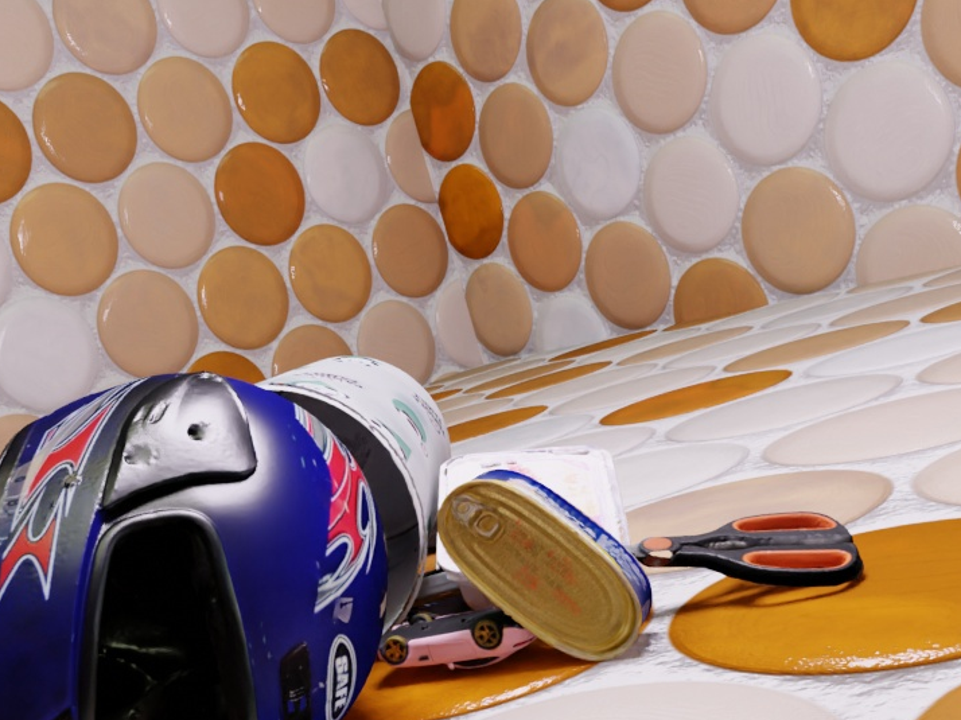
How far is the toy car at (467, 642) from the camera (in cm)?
85.0
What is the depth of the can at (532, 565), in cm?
79.9
